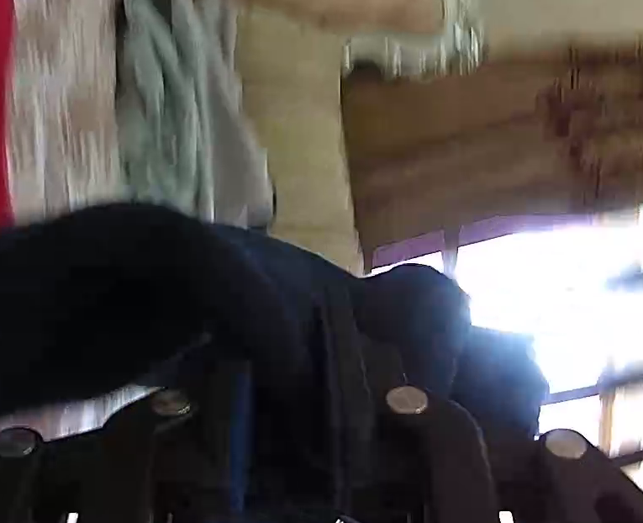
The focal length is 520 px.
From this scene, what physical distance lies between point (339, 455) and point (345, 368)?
0.062 feet

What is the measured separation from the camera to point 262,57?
84.8 cm

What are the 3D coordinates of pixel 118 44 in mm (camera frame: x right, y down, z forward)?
(-176, -185, 397)

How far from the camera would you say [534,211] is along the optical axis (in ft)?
4.108

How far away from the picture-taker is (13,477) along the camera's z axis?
6.7 cm

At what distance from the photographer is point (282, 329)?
0.112 meters

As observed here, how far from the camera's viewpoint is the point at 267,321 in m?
0.113

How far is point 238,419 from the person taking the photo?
8.4 cm

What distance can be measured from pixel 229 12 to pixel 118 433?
2.699ft

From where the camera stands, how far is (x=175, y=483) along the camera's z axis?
0.070 meters

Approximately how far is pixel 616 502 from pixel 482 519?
0.078 feet

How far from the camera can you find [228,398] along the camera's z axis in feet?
0.290

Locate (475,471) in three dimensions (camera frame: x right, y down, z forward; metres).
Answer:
(0.023, 0.031, 0.070)

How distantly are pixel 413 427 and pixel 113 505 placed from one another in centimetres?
4.7

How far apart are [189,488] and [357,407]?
0.031m

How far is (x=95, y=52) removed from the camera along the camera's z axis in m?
0.356

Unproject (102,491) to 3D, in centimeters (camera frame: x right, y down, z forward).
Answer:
(-3.0, 3.4, 6.4)
